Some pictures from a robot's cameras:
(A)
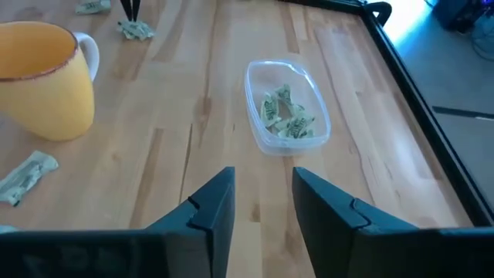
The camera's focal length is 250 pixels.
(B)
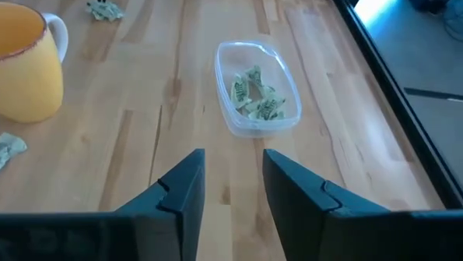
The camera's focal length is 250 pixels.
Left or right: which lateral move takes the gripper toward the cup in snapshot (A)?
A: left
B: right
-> A
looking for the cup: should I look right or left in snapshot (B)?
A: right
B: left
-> B
